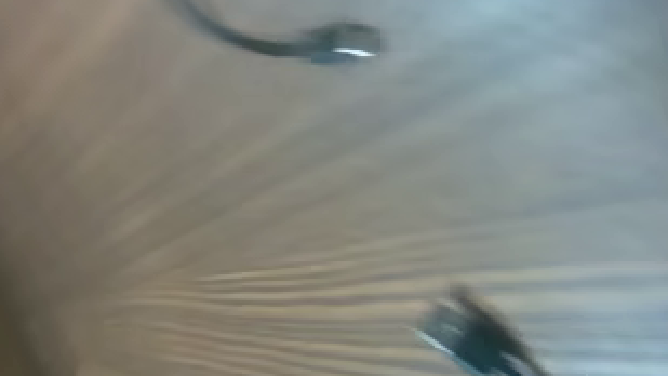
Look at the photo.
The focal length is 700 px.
Work out whether the surface at x=297, y=217 or the surface at x=186, y=202 is the more distant one.
=> The surface at x=186, y=202.
I'd like the distance from the camera to the surface at x=493, y=91. (Unit: inches)
=> 7.5 inches.
Along the viewing direction, how far away is the surface at x=288, y=301, in inches?
=> 12.0 inches.
Compute the depth of the surface at x=210, y=351 in camera coordinates. (Unit: inches)
=> 15.0 inches.
which is deeper the surface at x=271, y=359 or the surface at x=290, y=74
=> The surface at x=271, y=359.
